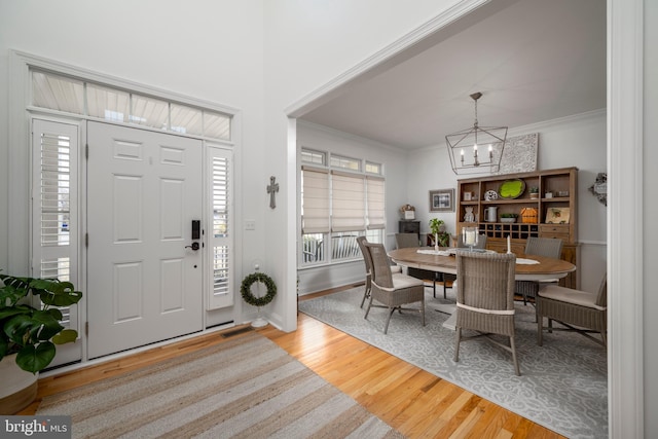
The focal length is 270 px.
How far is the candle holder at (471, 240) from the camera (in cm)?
293.8
